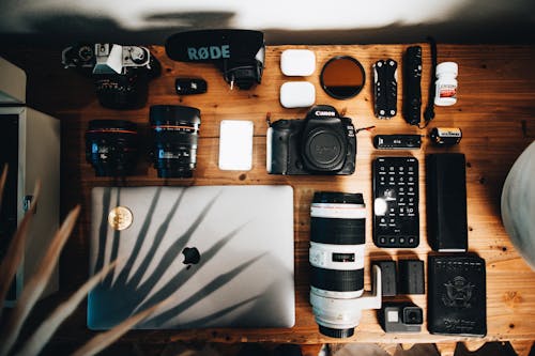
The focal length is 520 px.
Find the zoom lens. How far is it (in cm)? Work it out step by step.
Location: (336, 260)
Edges: (335, 337), (338, 192)
Span in pixels = sqrt((338 - 335)^2 + (337 - 192)^2) = 145 px
Real span ≈ 21.3 cm
Depth = focal length * real span / span in pixels = 520 * 21.3 / 145 = 76.4 cm
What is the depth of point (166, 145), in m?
0.771
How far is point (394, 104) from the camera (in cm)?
84.0
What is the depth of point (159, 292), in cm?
80.5
